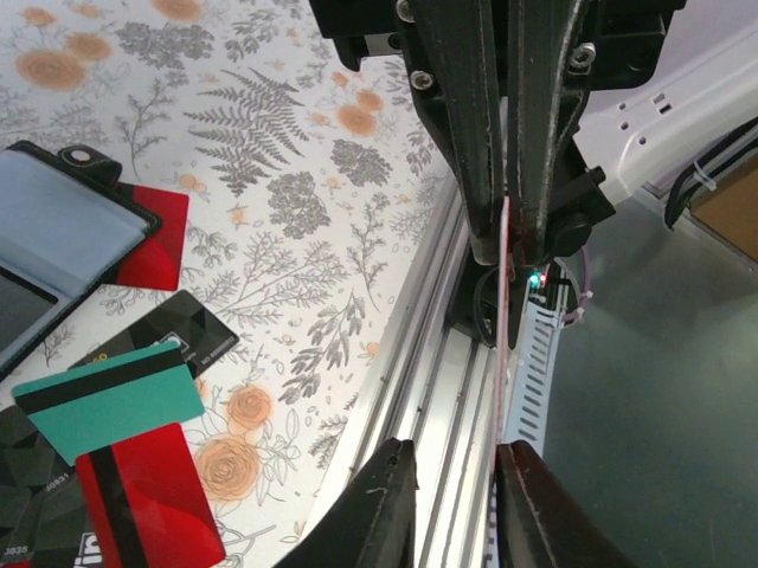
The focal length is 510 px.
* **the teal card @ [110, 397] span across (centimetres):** 4.9
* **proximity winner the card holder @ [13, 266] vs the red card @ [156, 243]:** card holder
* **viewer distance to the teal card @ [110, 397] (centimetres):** 30.0
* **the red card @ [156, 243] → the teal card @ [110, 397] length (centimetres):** 11.3
